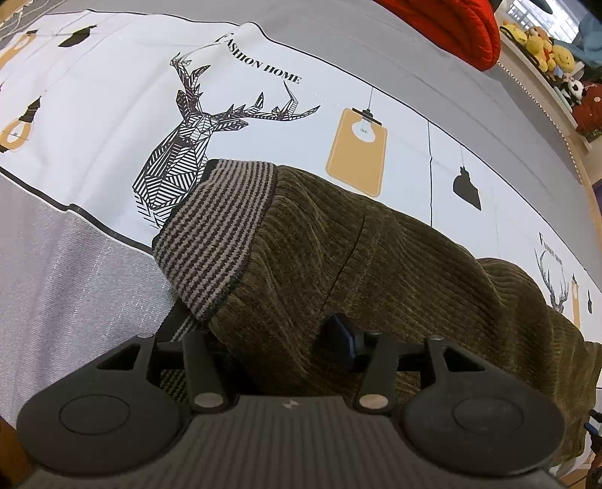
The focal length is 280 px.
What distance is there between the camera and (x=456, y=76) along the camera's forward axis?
44.8 cm

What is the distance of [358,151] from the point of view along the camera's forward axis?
26.8cm

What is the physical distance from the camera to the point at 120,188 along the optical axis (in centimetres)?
18.2

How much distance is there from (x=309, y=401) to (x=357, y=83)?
14.53 inches

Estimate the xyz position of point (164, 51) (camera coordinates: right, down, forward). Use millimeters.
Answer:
(-150, -231, 236)

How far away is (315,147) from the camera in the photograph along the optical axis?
252 millimetres

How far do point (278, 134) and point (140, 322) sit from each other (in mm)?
196

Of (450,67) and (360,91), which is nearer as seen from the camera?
(360,91)

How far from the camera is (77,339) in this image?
0.142m

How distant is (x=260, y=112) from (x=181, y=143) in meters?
0.084

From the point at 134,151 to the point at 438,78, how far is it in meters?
0.527

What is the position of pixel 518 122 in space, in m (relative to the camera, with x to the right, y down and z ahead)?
(0.619, -0.358, 0.525)

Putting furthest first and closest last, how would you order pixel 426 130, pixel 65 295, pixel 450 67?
pixel 450 67 > pixel 426 130 > pixel 65 295

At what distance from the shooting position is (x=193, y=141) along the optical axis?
8.46 inches

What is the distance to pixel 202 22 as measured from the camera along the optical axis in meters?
0.271

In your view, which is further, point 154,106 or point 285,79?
point 285,79

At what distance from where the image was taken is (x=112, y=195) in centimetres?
17.9

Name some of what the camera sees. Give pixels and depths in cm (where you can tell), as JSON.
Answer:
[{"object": "printed sheet", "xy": [112, 112], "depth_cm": 19.7}, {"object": "red cushion", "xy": [451, 26]}, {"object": "striped waistband", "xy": [218, 233]}]
